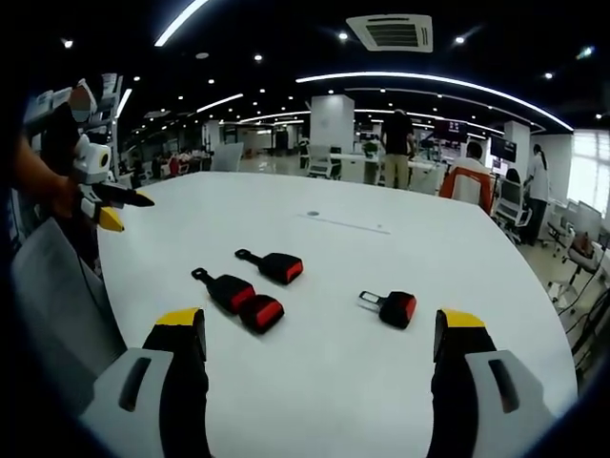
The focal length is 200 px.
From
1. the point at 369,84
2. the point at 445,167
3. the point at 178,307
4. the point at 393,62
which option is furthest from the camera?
the point at 369,84

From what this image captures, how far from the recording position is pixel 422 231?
540mm

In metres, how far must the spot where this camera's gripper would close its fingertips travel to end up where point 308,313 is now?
0.161

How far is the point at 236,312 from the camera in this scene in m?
0.255

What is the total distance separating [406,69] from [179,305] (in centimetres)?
503.5

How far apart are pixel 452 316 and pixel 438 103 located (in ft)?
22.333

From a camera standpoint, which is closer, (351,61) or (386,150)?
(386,150)

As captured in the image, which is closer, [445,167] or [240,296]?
[240,296]

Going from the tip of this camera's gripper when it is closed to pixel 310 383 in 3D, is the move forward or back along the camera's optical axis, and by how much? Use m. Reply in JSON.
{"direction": "forward", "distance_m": 0.043}

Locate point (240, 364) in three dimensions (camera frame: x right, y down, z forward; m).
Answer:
(-0.083, 0.165, 0.184)

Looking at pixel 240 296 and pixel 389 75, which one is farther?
pixel 389 75

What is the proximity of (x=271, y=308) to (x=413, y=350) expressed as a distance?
0.197 metres

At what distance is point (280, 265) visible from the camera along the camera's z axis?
33.5 cm

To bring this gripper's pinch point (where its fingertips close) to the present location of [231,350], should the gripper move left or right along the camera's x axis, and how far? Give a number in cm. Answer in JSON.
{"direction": "left", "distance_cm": 10.4}

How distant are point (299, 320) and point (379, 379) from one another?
5.42 inches

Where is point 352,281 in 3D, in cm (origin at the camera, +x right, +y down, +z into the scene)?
(7.3, 10.0, 34.4)

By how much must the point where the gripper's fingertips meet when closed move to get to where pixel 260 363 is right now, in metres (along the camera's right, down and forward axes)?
(-0.063, 0.101, 0.065)

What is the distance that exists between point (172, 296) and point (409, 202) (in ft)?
2.967

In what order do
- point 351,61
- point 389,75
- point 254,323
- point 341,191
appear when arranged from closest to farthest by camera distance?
point 254,323 < point 341,191 < point 351,61 < point 389,75

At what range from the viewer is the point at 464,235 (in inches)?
20.31

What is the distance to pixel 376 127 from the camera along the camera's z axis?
5814 millimetres

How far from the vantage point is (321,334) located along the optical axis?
0.775 ft

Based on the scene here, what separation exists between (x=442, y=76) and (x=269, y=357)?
498.8 centimetres

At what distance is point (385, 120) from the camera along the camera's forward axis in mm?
2601

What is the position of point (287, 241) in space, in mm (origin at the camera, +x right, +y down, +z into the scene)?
(-57, 42, 479)

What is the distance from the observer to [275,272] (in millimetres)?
334

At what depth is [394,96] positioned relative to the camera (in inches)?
192.72
